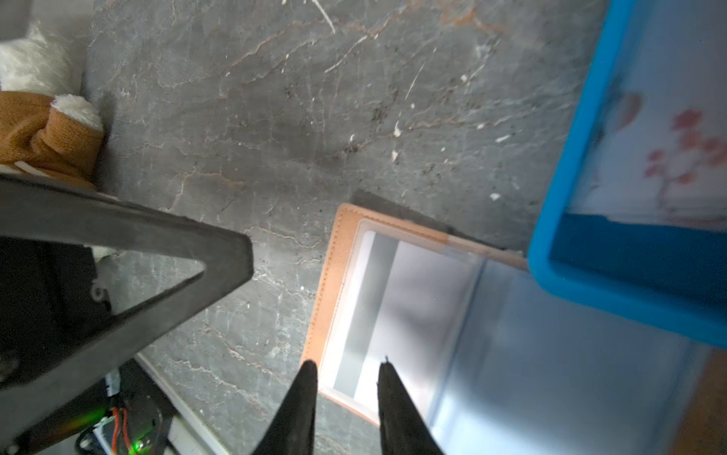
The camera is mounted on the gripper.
[INFO] forward gap from the jaw tips along the gripper's axis to the small blue plastic tray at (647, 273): 1.8 cm.
[INFO] jaw alignment to the small blue plastic tray: Right: 11.3 cm / up: 3.0 cm.
